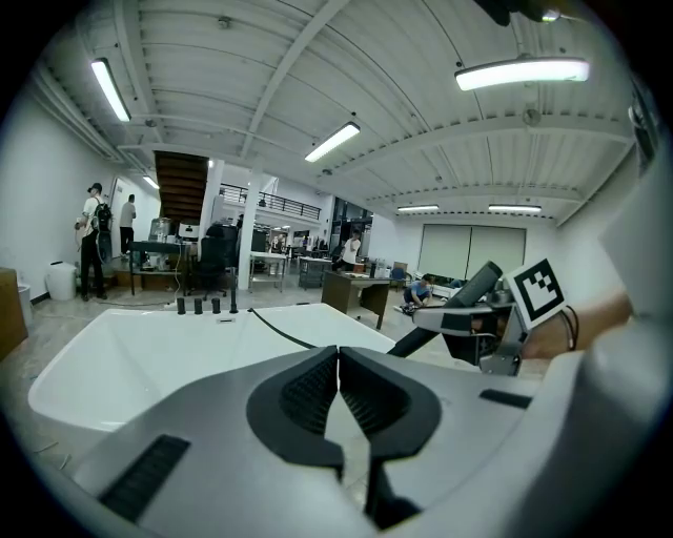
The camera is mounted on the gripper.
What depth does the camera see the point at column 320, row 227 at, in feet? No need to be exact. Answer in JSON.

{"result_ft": 20}

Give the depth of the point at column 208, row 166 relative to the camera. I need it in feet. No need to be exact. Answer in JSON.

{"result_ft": 9}

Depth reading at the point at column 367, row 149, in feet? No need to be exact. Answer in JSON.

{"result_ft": 8}

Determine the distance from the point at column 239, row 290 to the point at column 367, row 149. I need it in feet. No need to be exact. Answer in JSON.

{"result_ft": 12}

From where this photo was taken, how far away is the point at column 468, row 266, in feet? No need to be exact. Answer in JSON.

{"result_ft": 15}

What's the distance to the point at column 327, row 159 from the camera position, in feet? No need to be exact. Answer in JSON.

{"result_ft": 10}

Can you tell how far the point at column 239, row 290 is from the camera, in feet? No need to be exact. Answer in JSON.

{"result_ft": 10}

